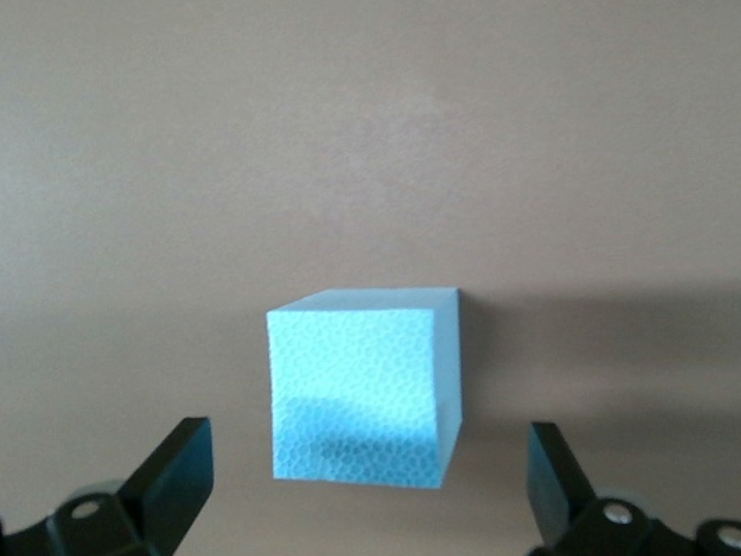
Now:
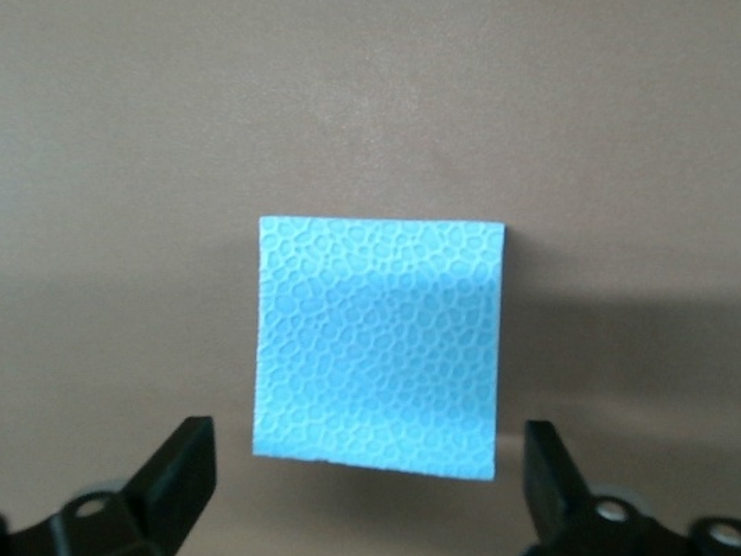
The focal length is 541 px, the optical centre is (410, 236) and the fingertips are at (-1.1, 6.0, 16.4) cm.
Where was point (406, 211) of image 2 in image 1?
[382, 281]
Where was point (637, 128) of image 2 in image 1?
[553, 208]
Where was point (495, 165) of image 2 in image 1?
[447, 243]
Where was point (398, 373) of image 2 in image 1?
[370, 416]
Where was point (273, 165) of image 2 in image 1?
[277, 250]
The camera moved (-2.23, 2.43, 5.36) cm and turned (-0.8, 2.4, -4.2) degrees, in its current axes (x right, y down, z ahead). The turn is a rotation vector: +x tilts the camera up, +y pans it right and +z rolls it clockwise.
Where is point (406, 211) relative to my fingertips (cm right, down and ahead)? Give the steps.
Match in image 1: (382, 281)
Lens distortion: small
Without the rotation = (382, 281) rotated by (0.8, -2.4, 4.2) degrees = (356, 271)
Parallax in y = 271 - 211 = 60 px
Pixels from centre = 271 - 236 = 35 px
Depth = (focal length * move down - pixels from centre * move ahead) / parallax = (541 * 2.43 - 35 * 5.36) / 60 = (1314.63 - 187.6) / 60 = 1127.03 / 60 = 18.8 cm
Right of the camera = (x - centre x) * depth / focal length = (406 - 410) * 18.8 / 541 = -0.1 cm
Down from the camera = (y - centre y) * depth / focal length = (211 - 236) * 18.8 / 541 = -0.9 cm
From the fingertips = (right, down, depth) - fingertips = (-0.1, -0.9, 18.8) - (-1.1, 6.0, 16.4) = (1.0, -6.9, 2.4) cm
Would closing now pinch that exact spot? no
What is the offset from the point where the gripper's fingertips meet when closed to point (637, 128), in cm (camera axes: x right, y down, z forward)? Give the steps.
Match in image 1: (553, 208)
Lens distortion: small
Without the rotation = (553, 208) rotated by (0.8, -2.4, 4.2) degrees = (531, 210)
Parallax in x = 531 - 637 = -106 px
Pixels from centre = 531 - 410 = 121 px
Depth = (focal length * move right - pixels from centre * move ahead) / parallax = (541 * (-2.23) - 121 * 5.36) / (-106) = (-1206.43 - 648.56) / (-106) = -1854.99 / (-106) = 17.5 cm
Right of the camera = (x - centre x) * depth / focal length = (637 - 410) * 17.5 / 541 = 7.3 cm
Down from the camera = (y - centre y) * depth / focal length = (128 - 236) * 17.5 / 541 = -3.5 cm
From the fingertips = (right, down, depth) - fingertips = (7.3, -3.5, 17.5) - (-1.1, 6.0, 16.4) = (8.4, -9.5, 1.1) cm
Would closing now pinch that exact spot? no
